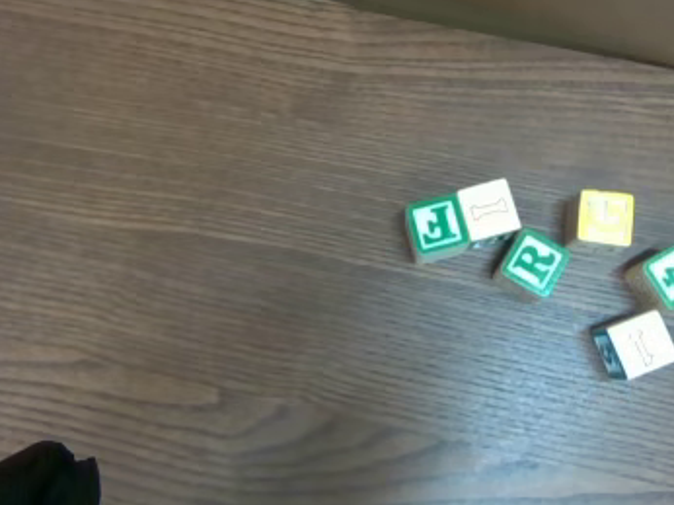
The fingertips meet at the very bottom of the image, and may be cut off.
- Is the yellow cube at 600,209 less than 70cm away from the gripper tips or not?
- Yes
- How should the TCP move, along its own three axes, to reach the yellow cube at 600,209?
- Right: 12.0cm, then down: 6.1cm, then forward: 26.1cm
